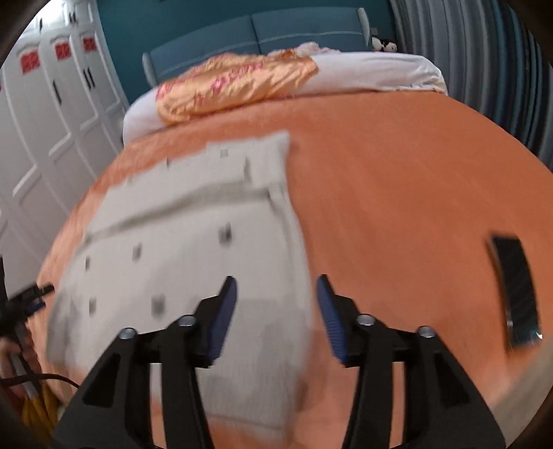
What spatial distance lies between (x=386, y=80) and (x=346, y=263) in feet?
2.942

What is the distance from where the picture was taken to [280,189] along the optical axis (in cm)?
29.9

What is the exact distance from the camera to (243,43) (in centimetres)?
117.8

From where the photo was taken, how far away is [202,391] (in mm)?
136

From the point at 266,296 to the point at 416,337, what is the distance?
15.2 cm

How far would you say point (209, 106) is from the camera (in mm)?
780

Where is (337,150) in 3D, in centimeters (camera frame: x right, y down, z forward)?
(11.7, -14.2, 38.5)

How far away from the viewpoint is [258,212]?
0.283 meters

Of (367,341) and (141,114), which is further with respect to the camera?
(141,114)

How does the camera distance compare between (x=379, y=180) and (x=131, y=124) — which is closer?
(x=379, y=180)

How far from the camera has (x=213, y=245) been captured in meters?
0.261

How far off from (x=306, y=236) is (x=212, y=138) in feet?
1.570

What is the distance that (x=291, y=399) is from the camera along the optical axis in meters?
0.128

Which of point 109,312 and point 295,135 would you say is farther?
point 295,135

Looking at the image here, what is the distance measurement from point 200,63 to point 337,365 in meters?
1.890

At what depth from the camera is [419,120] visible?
44.9cm

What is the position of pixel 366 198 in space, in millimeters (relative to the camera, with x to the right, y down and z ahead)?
(125, -35, 279)

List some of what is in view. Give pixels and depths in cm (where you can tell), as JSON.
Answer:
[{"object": "bedspread", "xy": [397, 193], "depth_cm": 27.3}, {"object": "dark phone", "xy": [517, 294]}]
